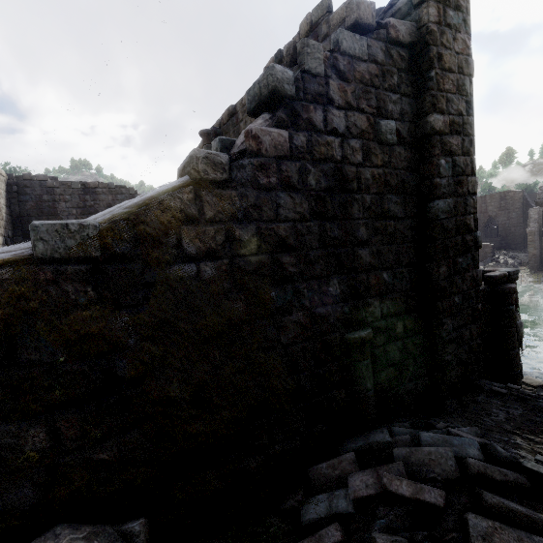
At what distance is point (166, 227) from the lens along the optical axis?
3.42 meters

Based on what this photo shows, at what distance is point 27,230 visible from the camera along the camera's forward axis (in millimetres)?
18565

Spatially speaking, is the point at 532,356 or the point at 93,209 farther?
the point at 93,209

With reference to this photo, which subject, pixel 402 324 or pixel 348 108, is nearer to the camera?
pixel 348 108

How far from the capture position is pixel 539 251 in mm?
27729

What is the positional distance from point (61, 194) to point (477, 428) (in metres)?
22.8

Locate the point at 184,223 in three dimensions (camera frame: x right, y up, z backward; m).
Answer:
(-0.98, 0.55, -3.52)

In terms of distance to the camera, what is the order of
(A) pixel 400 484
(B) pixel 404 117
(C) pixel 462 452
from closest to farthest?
(A) pixel 400 484 < (C) pixel 462 452 < (B) pixel 404 117

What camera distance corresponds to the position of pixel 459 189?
5534 mm

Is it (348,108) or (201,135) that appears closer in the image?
(348,108)

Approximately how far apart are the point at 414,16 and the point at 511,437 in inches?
274

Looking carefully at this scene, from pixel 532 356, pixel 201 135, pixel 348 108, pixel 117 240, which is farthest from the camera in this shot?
pixel 532 356

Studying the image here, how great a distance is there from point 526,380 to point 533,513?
30.1 feet

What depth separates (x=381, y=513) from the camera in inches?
133

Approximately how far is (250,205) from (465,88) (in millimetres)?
4846

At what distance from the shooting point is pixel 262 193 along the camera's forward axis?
4.00 metres

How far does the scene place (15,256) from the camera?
2.90 meters

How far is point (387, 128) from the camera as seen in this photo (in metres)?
4.95

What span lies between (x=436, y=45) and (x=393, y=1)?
4.27 ft

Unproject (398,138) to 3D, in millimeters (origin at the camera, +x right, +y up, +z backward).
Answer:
(2148, 2247, -5155)

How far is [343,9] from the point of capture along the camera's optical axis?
6.79 metres

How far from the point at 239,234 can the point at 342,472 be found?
3.32 m

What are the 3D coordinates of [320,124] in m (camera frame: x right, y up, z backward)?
(0.71, 2.11, -4.41)
